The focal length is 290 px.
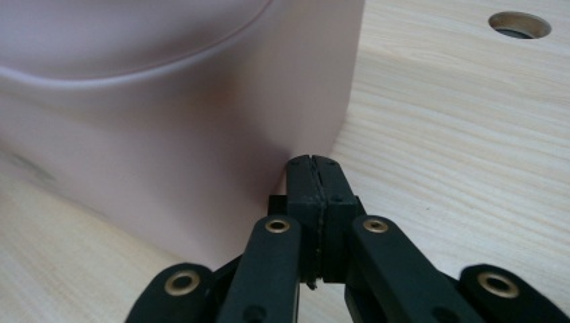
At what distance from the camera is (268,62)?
67mm

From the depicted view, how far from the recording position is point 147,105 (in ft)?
0.185

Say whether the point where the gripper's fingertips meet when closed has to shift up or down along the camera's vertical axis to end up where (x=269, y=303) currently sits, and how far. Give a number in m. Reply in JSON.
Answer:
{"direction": "down", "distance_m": 0.018}

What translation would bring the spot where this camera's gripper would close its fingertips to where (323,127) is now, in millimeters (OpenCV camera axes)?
(11, -24, 40)

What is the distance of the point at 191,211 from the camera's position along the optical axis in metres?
0.086

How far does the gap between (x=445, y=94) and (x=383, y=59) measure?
0.198ft

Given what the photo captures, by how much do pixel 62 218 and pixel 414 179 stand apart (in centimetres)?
21.4

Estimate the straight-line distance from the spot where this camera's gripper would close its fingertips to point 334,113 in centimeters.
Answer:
6.9

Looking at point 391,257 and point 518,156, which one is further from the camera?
point 518,156

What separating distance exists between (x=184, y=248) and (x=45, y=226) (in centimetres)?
11.3

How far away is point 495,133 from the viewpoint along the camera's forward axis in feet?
0.630

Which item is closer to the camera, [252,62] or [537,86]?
[252,62]

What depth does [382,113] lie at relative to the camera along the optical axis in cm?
21.1

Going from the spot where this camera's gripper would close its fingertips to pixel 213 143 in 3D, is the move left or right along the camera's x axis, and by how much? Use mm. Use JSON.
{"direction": "left", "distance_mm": 26}

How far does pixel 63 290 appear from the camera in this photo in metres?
0.150

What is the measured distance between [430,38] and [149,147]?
0.279m

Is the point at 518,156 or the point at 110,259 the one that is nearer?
the point at 110,259

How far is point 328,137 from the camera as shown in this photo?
17.8 cm

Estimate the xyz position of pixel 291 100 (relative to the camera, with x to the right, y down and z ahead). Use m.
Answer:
(0.002, -0.018, 0.086)

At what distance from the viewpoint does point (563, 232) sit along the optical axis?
150 millimetres

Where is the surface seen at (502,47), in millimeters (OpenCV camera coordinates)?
(186, -97, 248)

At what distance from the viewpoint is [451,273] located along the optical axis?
142 millimetres

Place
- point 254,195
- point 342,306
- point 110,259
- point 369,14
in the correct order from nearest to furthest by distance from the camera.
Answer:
point 254,195 < point 342,306 < point 110,259 < point 369,14

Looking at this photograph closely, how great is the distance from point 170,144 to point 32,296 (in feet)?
0.499

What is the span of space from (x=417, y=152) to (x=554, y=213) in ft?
0.248

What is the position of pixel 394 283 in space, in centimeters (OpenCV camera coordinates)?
(2.0, 2.3, 5.4)

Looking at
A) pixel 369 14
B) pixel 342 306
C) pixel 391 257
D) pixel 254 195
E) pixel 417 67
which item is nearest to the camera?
pixel 391 257
